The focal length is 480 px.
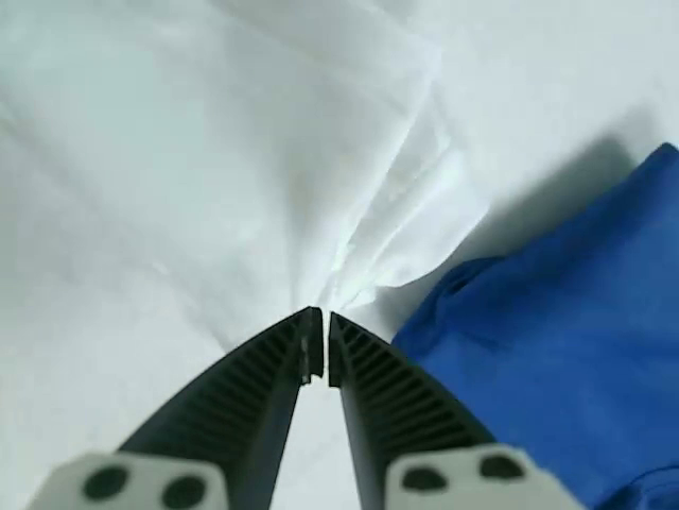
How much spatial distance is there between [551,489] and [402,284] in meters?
0.114

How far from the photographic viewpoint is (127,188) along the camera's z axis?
16.4cm

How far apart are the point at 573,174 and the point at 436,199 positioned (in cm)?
5.3

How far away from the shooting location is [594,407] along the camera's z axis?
0.178 meters

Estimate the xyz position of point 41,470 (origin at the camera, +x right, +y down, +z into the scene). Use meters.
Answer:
(-0.125, 0.087, 0.193)

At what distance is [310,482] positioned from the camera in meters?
0.210

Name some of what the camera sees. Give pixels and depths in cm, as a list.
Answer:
- white shirt [213, 160]: 16.4 cm

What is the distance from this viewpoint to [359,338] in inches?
4.74

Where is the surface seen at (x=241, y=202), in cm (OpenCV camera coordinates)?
(-3.9, -1.9, 16.9)

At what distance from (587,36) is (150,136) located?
0.153m

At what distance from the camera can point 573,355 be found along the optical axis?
166 millimetres

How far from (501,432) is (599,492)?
0.197ft

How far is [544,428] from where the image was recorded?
179 millimetres

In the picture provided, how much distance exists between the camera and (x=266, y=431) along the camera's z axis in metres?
0.092

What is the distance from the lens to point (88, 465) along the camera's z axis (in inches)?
2.87

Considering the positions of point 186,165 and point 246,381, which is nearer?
point 246,381

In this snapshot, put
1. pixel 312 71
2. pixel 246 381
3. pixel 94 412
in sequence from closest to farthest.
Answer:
pixel 246 381 → pixel 312 71 → pixel 94 412

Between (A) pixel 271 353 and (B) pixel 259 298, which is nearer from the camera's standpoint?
(A) pixel 271 353
